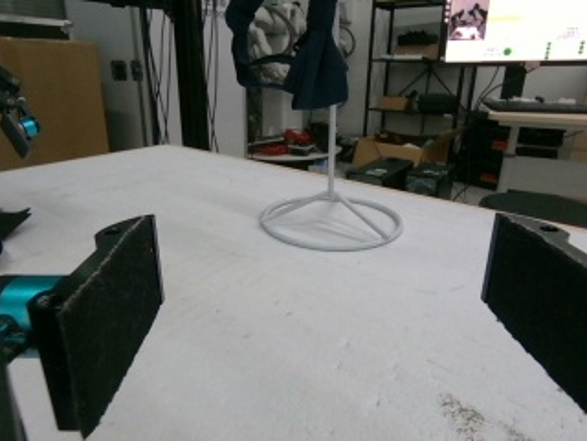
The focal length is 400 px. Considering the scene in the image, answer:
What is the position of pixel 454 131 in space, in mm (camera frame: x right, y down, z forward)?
(1046, -581, 2628)

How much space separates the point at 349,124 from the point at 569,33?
214.3cm

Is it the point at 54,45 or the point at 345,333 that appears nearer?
the point at 345,333

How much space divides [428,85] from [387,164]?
1608 millimetres

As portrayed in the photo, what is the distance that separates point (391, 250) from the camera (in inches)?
13.11

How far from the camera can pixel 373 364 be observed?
0.677ft

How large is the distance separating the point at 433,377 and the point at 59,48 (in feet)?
6.828

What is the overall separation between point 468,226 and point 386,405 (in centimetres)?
24.9

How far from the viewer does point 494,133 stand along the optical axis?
2.584 m

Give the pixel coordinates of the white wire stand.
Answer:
[331,221]

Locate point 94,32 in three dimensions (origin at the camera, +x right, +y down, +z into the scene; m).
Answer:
(-1.107, -1.047, 2.168)

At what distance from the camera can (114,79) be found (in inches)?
87.44

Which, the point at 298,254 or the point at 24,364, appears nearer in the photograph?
the point at 24,364

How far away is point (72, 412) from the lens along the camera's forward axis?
0.061 meters

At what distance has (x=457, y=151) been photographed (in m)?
2.775

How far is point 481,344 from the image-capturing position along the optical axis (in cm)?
22.4

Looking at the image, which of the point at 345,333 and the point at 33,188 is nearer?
the point at 345,333

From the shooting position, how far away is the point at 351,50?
3.284 m
